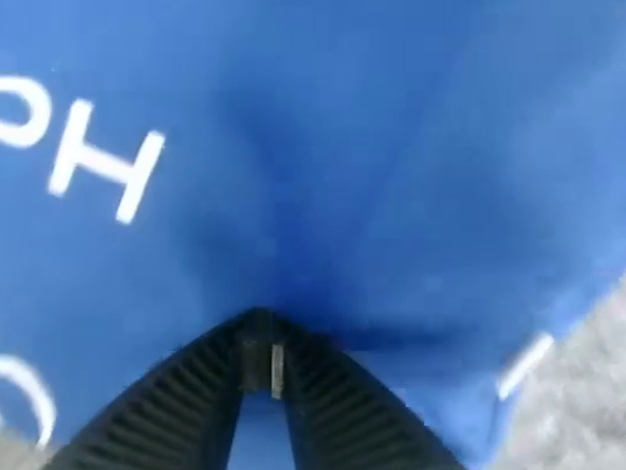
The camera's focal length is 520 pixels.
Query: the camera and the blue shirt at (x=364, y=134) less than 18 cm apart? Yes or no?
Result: yes
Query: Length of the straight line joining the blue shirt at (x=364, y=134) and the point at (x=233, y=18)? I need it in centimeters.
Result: 3.1 cm
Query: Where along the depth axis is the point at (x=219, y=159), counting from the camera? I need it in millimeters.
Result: 100 mm
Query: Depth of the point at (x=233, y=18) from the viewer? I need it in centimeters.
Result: 9.0 cm
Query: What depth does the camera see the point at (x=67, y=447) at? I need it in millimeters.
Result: 85 mm
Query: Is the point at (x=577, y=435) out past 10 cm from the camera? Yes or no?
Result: yes
